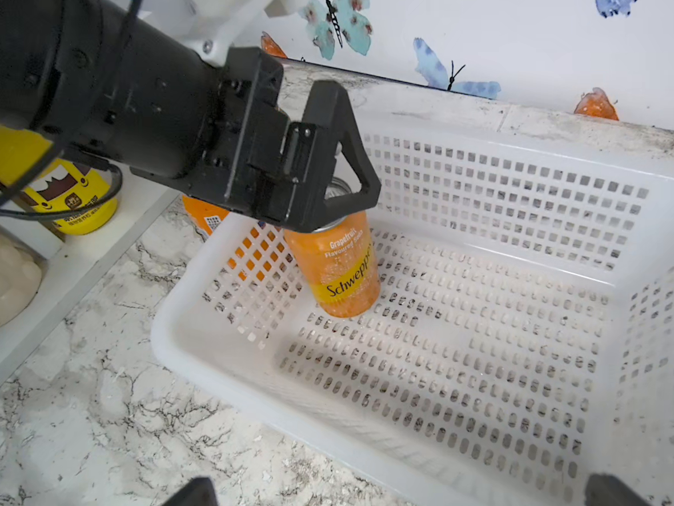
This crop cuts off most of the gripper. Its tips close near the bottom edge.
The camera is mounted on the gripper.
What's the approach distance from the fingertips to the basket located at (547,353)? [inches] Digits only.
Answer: 8.2
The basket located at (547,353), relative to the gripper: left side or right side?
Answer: right
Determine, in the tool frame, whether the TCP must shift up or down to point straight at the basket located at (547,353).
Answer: down
